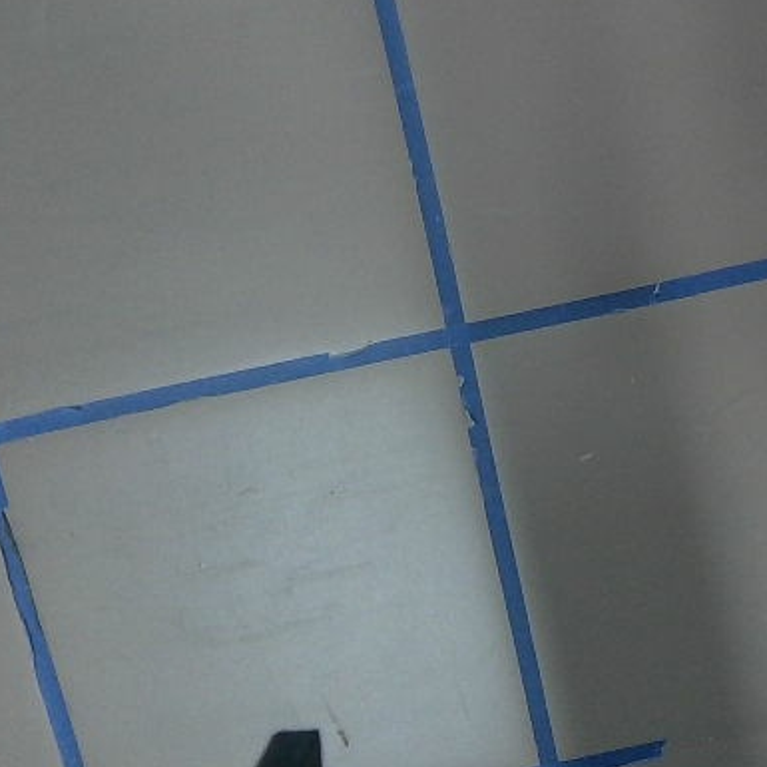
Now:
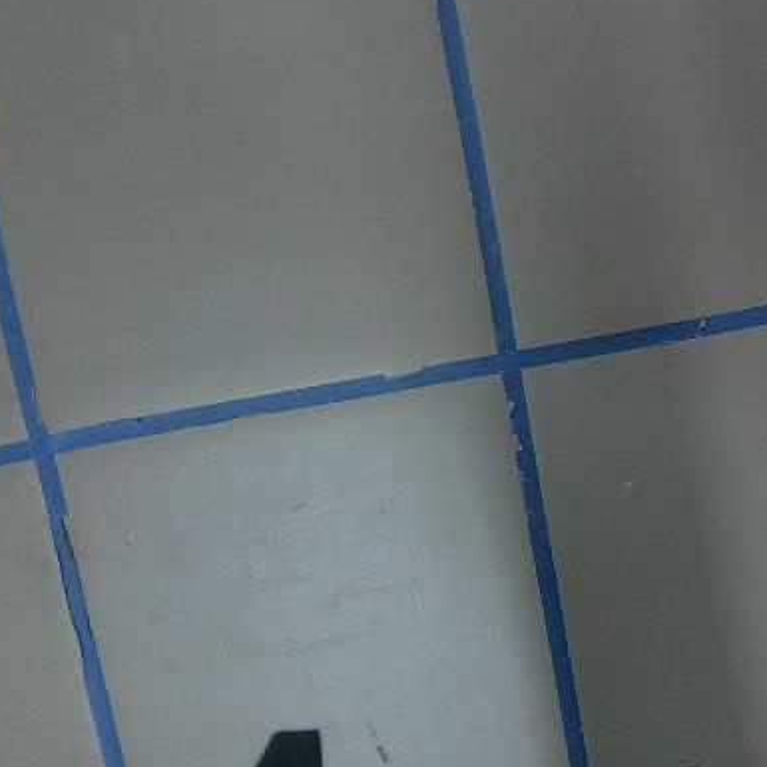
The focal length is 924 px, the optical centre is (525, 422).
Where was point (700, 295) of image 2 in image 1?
[653, 260]
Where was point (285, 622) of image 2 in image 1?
[239, 609]
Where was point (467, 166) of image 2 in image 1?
[405, 132]
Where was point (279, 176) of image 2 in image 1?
[210, 149]
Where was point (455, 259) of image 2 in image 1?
[396, 231]
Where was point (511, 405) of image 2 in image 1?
[461, 380]
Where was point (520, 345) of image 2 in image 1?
[469, 318]
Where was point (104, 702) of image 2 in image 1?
[58, 695]
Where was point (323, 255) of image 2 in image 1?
[259, 231]
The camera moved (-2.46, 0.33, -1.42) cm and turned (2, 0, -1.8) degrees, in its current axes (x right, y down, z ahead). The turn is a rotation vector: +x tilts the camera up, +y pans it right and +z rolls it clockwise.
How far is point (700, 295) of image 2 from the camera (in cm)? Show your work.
Match in image 1: (653, 260)
Lens distortion: small
Corrected for the turn = (653, 260) rotated by (-2, 0, 1.8) degrees = (657, 297)
Parallax in x = 657 - 700 = -43 px
Pixels from centre = 657 - 525 = 132 px
Depth = (focal length * move right - pixels from centre * move ahead) / parallax = (924 * (-2.46) - 132 * (-1.42)) / (-43) = (-2273.04 - (-187.44)) / (-43) = -2085.6 / (-43) = 48.5 cm
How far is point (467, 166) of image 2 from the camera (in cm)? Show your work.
Match in image 1: (405, 132)
Lens distortion: small
Corrected for the turn = (405, 132) rotated by (-2, 0, 1.8) degrees = (415, 163)
Parallax in x = 415 - 467 = -52 px
Pixels from centre = 415 - 525 = -110 px
Depth = (focal length * move right - pixels from centre * move ahead) / parallax = (924 * (-2.46) - (-110) * (-1.42)) / (-52) = (-2273.04 - 156.2) / (-52) = -2429.24 / (-52) = 46.7 cm
